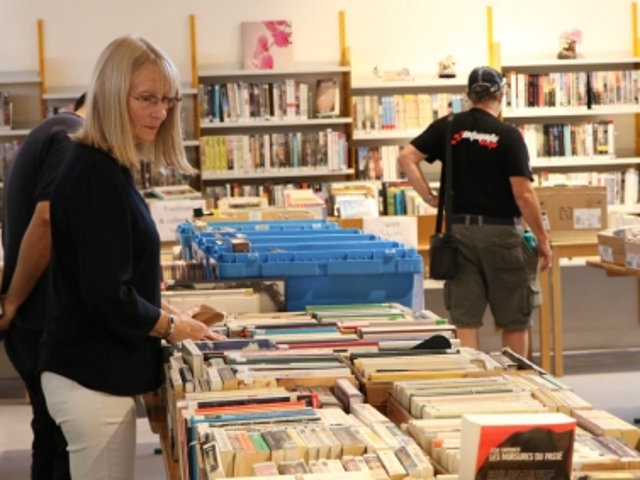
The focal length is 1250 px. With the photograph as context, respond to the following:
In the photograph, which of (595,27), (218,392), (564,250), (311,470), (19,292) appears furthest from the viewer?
(595,27)

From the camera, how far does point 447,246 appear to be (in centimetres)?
566

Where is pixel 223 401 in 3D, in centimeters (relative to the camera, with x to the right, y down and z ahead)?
(-19, 32, 251)

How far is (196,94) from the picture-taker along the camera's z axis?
8272 millimetres

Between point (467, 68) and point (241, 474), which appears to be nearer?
point (241, 474)

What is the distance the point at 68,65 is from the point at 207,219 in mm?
2628

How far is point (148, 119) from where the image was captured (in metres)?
2.67

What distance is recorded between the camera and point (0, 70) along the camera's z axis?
26.8ft

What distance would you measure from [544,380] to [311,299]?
1.25 metres

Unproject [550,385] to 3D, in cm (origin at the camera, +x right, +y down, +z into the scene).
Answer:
(48, 30, 264)

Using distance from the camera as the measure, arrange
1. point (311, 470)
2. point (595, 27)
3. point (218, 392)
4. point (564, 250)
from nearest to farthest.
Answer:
point (311, 470) → point (218, 392) → point (564, 250) → point (595, 27)

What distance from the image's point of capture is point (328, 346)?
310cm

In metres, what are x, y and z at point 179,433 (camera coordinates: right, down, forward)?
(-0.28, 0.38, 2.46)

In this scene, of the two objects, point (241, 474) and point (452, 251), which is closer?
point (241, 474)

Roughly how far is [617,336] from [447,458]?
6.68m

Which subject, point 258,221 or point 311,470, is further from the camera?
point 258,221

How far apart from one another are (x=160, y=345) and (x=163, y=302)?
2.23 ft

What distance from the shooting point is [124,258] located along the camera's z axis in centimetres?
261

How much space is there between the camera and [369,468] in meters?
2.02

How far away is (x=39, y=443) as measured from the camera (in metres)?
3.55

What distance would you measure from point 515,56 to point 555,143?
2.14 ft

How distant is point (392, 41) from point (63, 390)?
6103mm

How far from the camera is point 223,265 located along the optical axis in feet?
12.6
